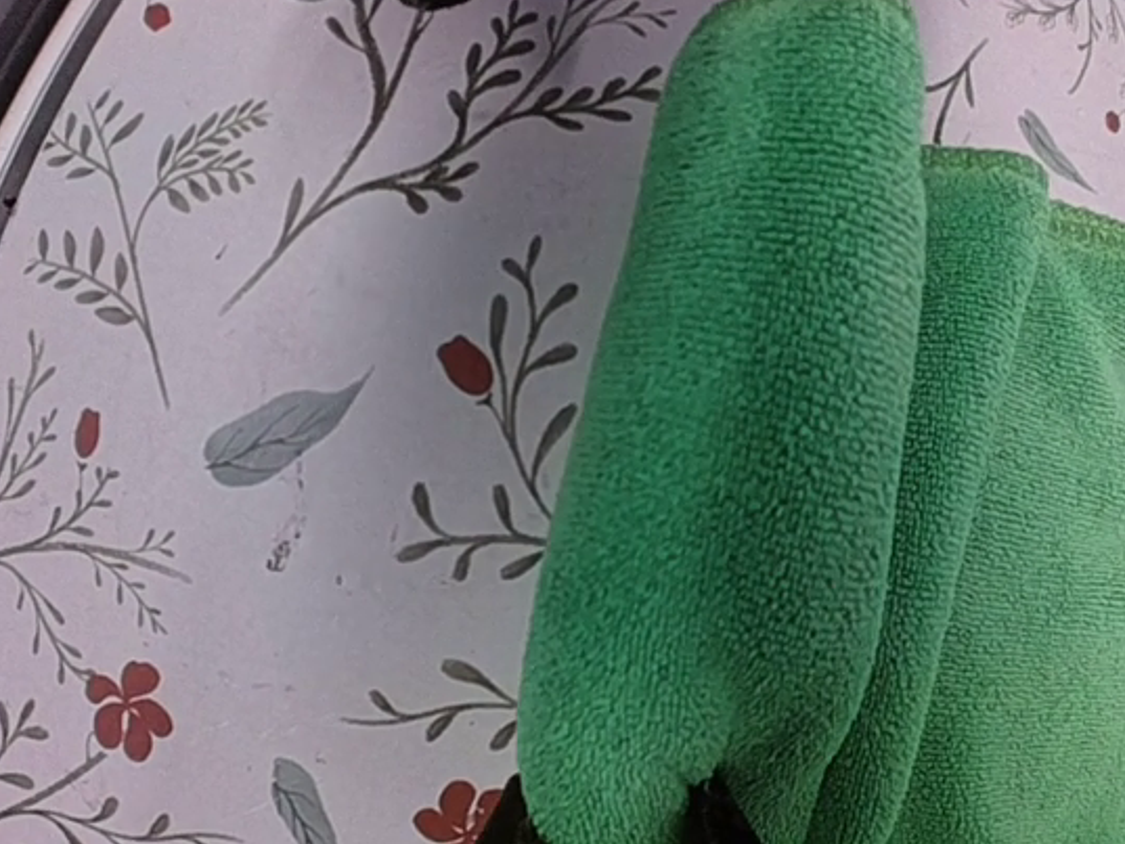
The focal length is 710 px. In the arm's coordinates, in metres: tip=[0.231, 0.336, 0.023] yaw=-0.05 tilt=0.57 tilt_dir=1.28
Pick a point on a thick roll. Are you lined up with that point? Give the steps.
Thick roll: pixel (769, 417)
Going straight down, the gripper lands at: (613, 797)
Offset right in the image ≈ 0.016 m
Offset up in the image ≈ 0.052 m
Image right, in the arm's axes = (cos(yaw), sin(yaw)) = (cos(-0.05), sin(-0.05)) = (0.999, -0.050)
Image up, in the arm's axes = (-sin(yaw), cos(yaw)) = (0.050, 0.999)
Move = offset right * image right + offset up * image up = 0.016 * (0.999, -0.050) + 0.052 * (0.050, 0.999) = (0.019, 0.051) m
New position = tip + move = (0.231, 0.336) + (0.019, 0.051) = (0.250, 0.387) m
Distance to move = sqrt(0.019^2 + 0.051^2) = 0.054 m
Lined up (within 0.02 m)? 0.054 >= 0.02, so no
